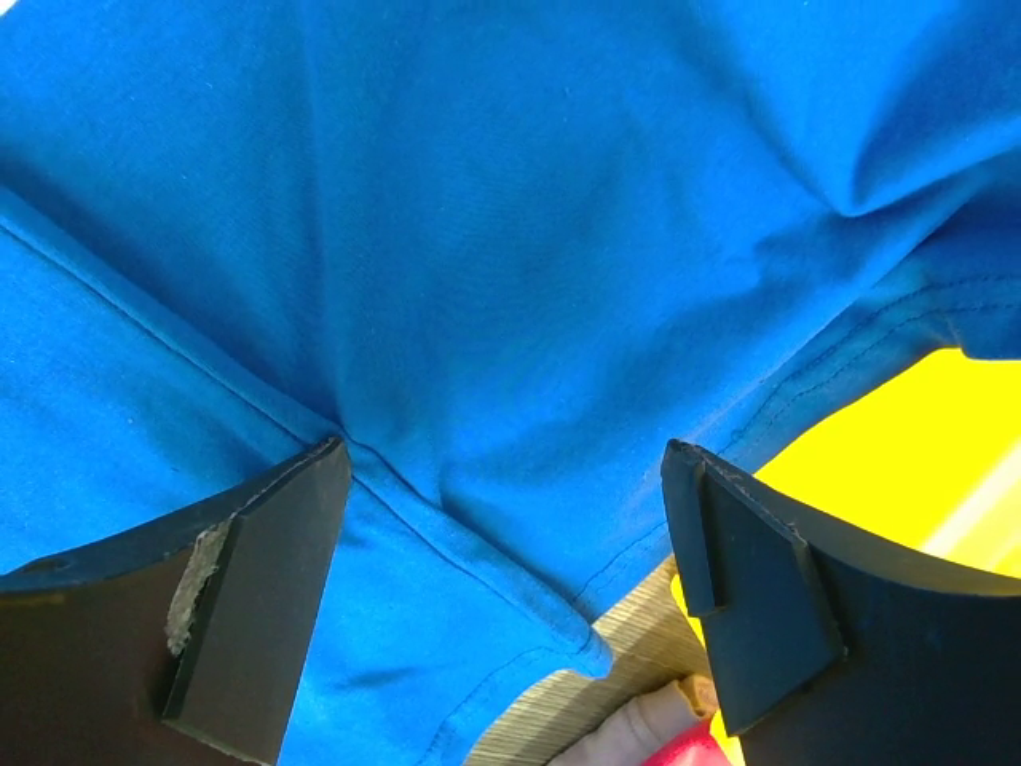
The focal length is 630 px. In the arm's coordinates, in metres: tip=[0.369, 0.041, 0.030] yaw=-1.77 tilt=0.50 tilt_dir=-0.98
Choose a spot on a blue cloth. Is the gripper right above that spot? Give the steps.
Blue cloth: pixel (512, 246)
Going straight down, the gripper lands at: (479, 422)
Error right in the image ~ 0.009 m
Error up in the image ~ 0.046 m
Image right, in the arm's axes = (cos(yaw), sin(yaw)) = (cos(-1.77), sin(-1.77)) = (-0.198, -0.980)
Image up, in the arm's axes = (-sin(yaw), cos(yaw)) = (0.980, -0.198)
Move = error right * image right + error up * image up = 0.009 * (-0.198, -0.980) + 0.046 * (0.980, -0.198) = (0.043, -0.018) m
New position = tip + move = (0.369, 0.041) + (0.043, -0.018) = (0.412, 0.023) m
Distance to move = sqrt(0.043**2 + (-0.018)**2) = 0.047 m
Lined up (within 0.02 m)? 0.047 >= 0.02, so no
